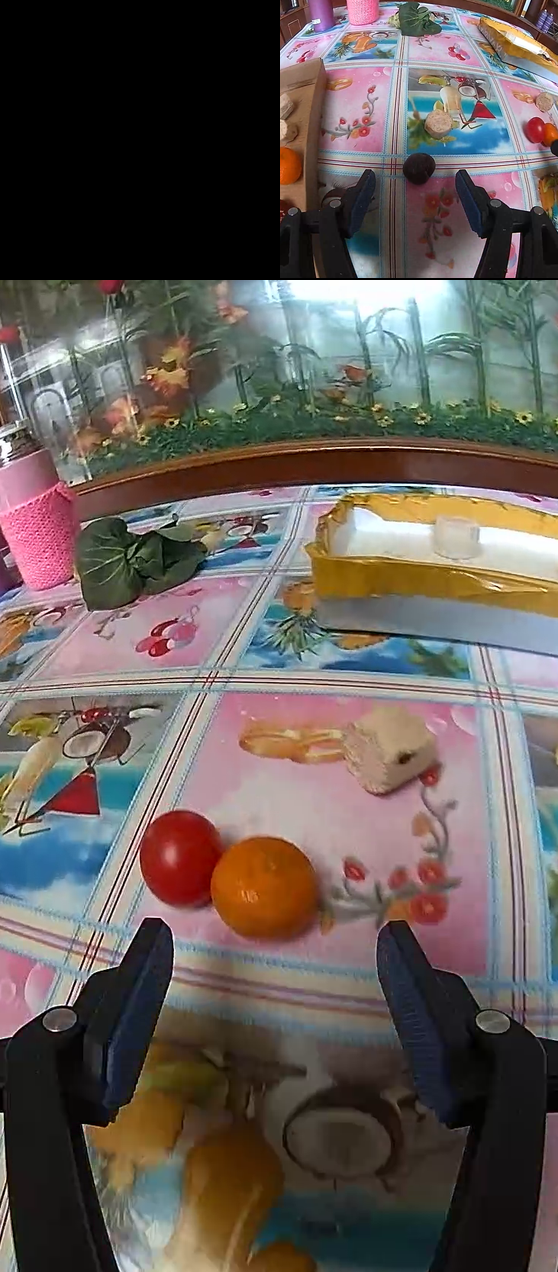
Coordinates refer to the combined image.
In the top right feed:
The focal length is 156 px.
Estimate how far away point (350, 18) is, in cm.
28.2
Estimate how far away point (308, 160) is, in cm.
10.2
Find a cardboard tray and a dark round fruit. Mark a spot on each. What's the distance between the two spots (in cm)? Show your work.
Cardboard tray: at (314, 102), depth ~ 12.8 cm
Dark round fruit: at (419, 168), depth ~ 12.0 cm
Gap in the image plane ~ 11.7 cm
Depth gap = 12.8 - 12.0 = 0.8 cm
Total distance = sqrt(gap in the image plane**2 + depth gap**2) = sqrt(11.7**2 + 0.8**2) = 11.7 cm
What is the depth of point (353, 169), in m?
0.132
